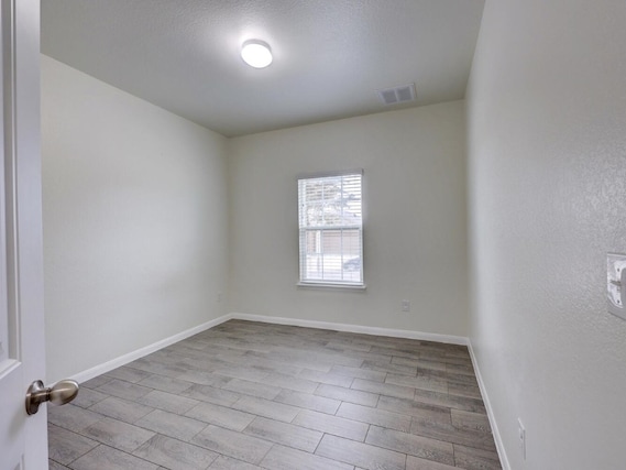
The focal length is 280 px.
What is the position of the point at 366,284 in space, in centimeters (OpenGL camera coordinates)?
(68, -62, -350)

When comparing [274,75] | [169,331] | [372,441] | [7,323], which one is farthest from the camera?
[169,331]

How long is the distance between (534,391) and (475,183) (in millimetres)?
1728

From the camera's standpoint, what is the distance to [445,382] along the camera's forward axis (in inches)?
90.5

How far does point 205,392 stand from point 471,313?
2529mm

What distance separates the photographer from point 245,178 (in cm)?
420

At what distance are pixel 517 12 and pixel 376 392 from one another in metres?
2.45

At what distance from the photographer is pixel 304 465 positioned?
1.55 meters

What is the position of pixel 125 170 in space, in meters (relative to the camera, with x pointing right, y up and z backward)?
(-1.90, 0.66, -2.99)

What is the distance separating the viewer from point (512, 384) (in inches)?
51.6

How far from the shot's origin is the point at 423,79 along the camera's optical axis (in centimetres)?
267

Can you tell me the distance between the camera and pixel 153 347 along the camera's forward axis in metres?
3.19

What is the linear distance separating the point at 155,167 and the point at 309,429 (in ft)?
9.95

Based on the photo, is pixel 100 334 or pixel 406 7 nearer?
pixel 406 7

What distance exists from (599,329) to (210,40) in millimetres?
2691

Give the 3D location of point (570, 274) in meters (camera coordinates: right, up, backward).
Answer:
(0.72, -0.11, -0.75)

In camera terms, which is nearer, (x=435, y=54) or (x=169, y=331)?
(x=435, y=54)

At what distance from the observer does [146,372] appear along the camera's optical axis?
8.87 ft

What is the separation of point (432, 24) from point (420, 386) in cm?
274

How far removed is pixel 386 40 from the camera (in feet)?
7.01

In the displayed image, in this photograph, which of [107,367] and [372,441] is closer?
[372,441]

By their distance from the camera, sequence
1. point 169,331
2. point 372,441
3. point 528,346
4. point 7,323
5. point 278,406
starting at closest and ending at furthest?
point 7,323
point 528,346
point 372,441
point 278,406
point 169,331

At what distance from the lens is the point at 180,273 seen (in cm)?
359
